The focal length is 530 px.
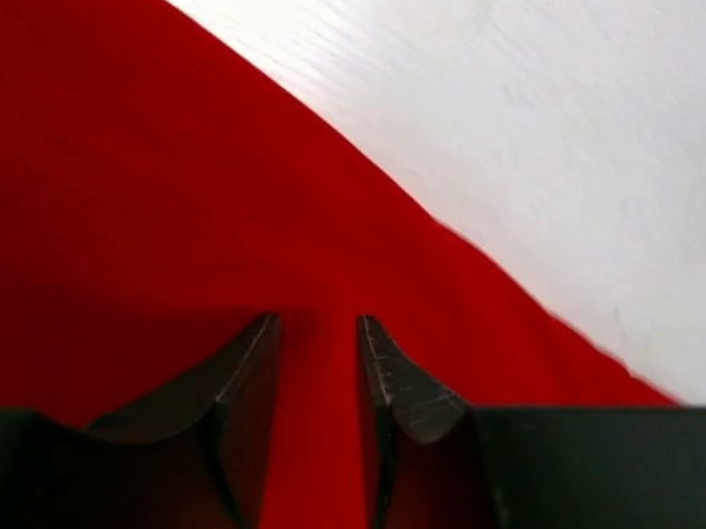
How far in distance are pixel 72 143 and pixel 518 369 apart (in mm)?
187

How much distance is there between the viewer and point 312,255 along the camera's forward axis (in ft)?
0.545

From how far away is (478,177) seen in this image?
0.644 feet

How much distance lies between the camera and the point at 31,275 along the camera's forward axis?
12.9 centimetres

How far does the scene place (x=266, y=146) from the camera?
15.2cm

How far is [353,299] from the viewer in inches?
6.94

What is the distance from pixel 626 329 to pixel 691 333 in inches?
2.53

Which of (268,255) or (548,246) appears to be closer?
(268,255)

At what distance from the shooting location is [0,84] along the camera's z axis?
118mm

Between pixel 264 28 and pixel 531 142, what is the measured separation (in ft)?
0.370

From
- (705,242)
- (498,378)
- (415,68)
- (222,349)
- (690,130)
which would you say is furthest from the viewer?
(705,242)

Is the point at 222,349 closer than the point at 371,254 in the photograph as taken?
Yes

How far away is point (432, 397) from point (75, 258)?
99 millimetres

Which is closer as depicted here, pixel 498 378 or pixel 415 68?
pixel 415 68

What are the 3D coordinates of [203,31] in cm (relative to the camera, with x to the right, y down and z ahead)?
(-3.9, -6.2, 13.7)

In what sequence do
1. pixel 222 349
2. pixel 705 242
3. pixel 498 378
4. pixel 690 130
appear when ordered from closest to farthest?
pixel 222 349 < pixel 498 378 < pixel 690 130 < pixel 705 242

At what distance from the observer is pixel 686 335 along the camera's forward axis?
30.0cm

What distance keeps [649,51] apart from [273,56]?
0.169 meters

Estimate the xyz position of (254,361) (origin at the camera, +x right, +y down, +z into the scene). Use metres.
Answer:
(-0.020, 0.020, 0.106)

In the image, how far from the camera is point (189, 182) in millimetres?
144

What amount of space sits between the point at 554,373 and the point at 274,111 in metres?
0.172

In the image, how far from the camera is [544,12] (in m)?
0.192

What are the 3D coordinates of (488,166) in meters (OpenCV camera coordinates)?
(0.050, -0.037, 0.198)
